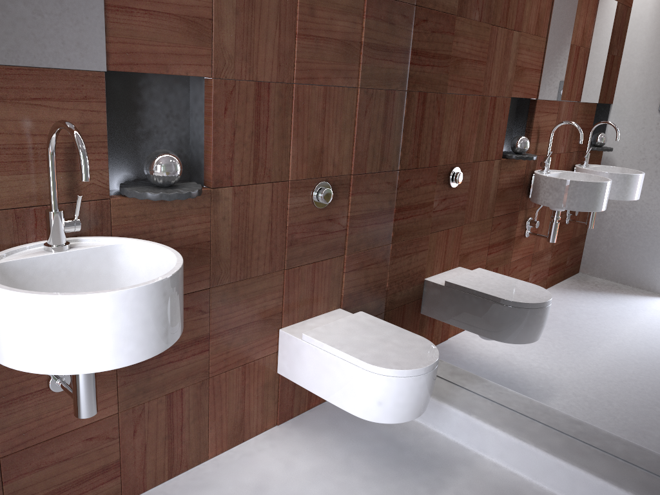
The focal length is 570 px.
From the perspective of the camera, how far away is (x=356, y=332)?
2.03m

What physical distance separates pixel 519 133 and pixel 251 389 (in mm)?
1309

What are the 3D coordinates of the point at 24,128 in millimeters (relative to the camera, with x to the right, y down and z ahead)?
(-694, -270, 1297)

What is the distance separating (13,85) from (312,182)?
999mm

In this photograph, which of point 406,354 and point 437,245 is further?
point 437,245

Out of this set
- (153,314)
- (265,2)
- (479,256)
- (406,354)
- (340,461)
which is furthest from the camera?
(479,256)

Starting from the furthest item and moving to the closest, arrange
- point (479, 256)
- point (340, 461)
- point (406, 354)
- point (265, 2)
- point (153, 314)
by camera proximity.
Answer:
point (479, 256) > point (340, 461) > point (406, 354) > point (265, 2) > point (153, 314)

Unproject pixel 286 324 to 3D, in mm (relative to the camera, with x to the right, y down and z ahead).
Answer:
(-160, 282, 2096)

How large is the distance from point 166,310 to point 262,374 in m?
0.92

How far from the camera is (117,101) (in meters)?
1.56

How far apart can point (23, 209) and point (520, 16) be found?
5.36 ft

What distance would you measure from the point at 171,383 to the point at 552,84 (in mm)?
1565

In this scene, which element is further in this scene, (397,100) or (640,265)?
(397,100)

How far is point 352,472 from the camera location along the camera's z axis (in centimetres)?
197

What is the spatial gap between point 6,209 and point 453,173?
59.7 inches

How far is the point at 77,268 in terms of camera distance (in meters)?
1.38

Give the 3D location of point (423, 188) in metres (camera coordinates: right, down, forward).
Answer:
(0.38, -0.24, 2.30)

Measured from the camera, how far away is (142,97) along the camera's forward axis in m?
1.61

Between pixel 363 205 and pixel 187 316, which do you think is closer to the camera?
pixel 187 316

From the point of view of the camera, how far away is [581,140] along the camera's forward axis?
6.08 ft

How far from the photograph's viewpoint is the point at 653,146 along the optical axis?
1716 mm

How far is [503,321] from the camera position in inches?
84.7

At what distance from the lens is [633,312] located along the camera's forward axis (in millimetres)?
1827
